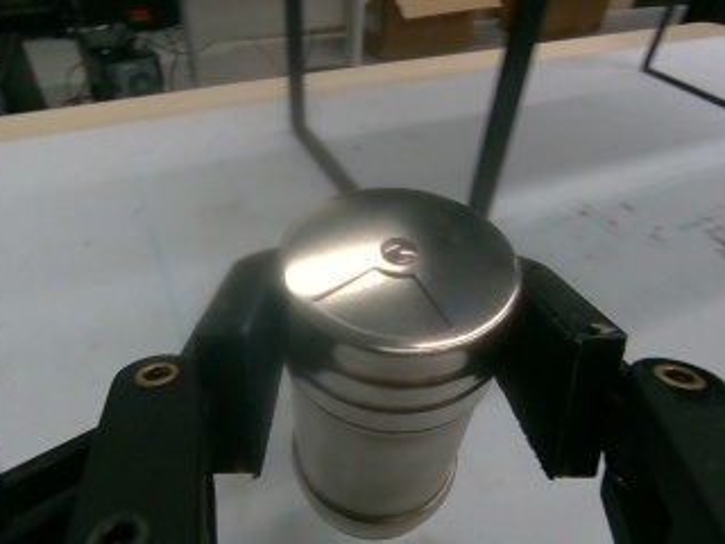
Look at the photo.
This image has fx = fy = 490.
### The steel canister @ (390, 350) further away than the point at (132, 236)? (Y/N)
N

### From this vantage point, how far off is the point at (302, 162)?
Maybe 32.3 centimetres.

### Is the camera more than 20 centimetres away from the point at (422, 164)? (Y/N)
Y

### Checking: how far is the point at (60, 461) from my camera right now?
Its depth is about 6.5 centimetres.

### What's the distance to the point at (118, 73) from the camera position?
About 130.2 centimetres.

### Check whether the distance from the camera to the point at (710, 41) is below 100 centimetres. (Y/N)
Y

